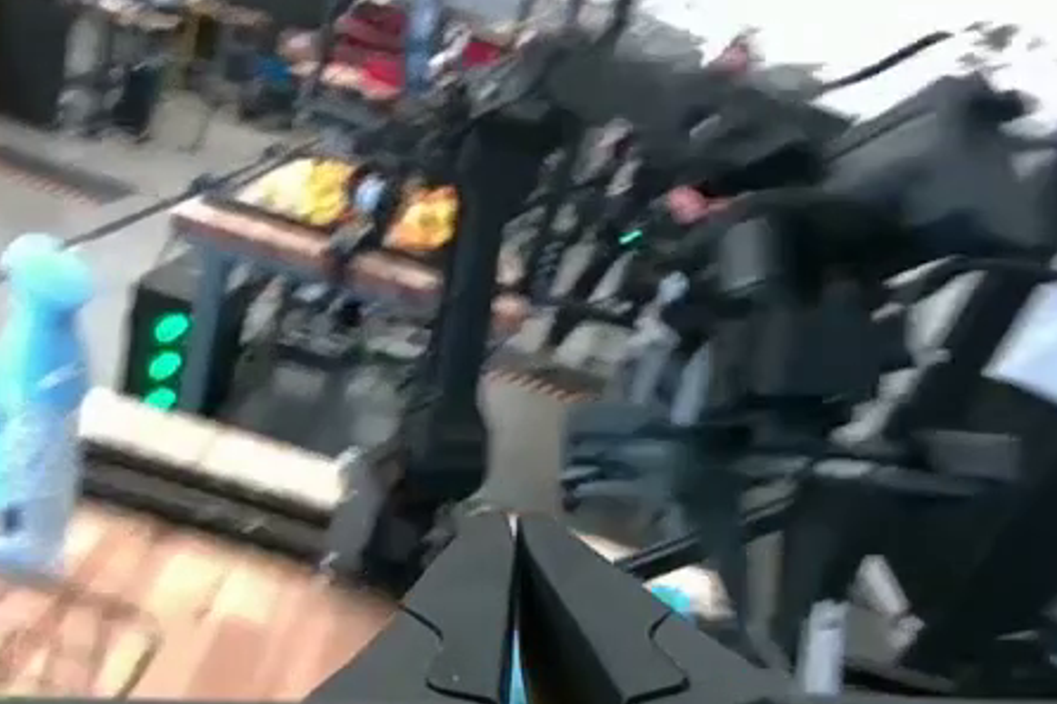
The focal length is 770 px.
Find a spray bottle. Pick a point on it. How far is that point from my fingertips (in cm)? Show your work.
Where the fingertips would meet: pixel (519, 553), depth ≈ 11.0 cm
Spray bottle: pixel (41, 375), depth ≈ 49.3 cm
Ahead = object depth - fingertip depth = 49.3 - 11.0 = 38.3 cm
Right of the fingertips ≈ -27.3 cm
Down from the fingertips ≈ -4.7 cm
Distance = √(ahead² + right² + down²) = √(38.3² + (-27.3)² + (-4.7)²) = 47.3 cm
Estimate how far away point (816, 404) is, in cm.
31.5
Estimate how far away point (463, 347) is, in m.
0.622
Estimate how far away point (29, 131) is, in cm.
494.7
